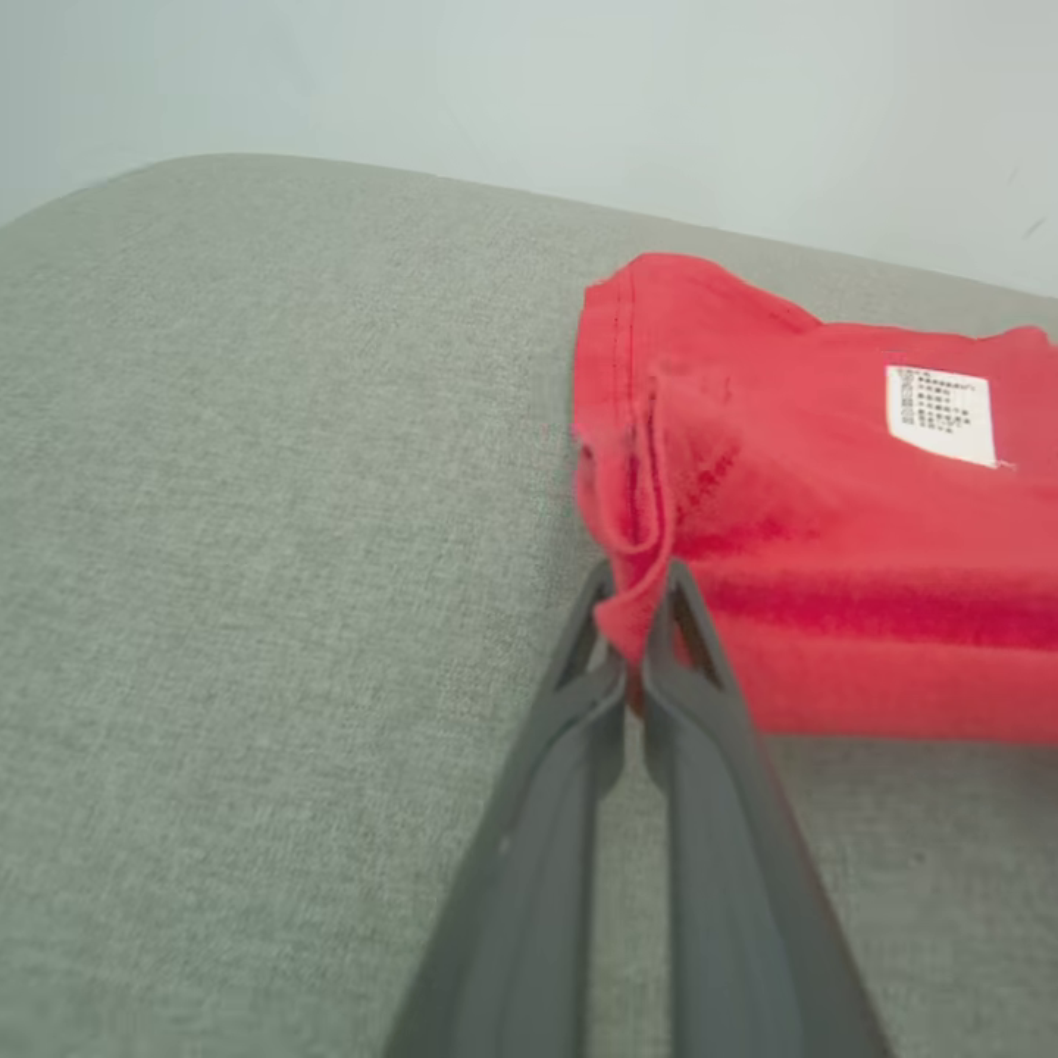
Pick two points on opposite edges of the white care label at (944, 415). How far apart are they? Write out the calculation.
Real size ≈ 3.5 cm
Edges: (888, 406), (991, 423)
Size in pixels = √((991 - 888)² + (423 - 406)²) = 104 px
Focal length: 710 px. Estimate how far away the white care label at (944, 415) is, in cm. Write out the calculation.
Distance = focal length · real size / size in pixels = 710 · 3.5 / 104 = 23.9 cm
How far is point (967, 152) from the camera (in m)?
0.535
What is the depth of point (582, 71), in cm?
52.3
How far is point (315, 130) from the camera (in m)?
0.557
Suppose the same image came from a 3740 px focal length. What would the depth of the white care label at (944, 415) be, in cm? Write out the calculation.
Distance = focal length · real size / size in pixels = 3740 · 3.5 / 104 = 125.9 cm
